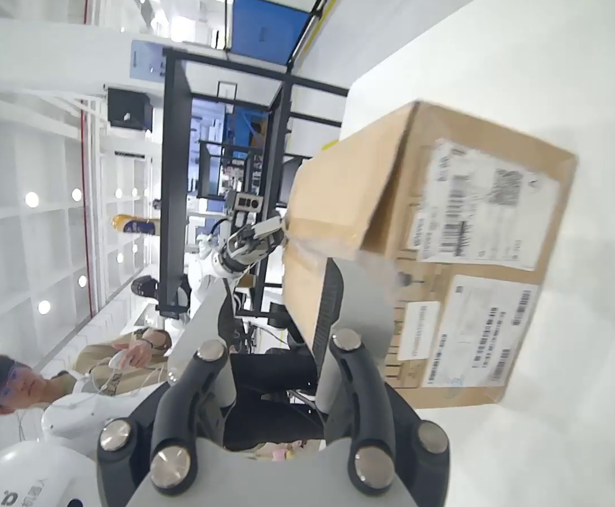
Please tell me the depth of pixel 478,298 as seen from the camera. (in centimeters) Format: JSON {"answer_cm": 23.1}
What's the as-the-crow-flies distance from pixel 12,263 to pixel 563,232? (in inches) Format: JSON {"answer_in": 225.5}
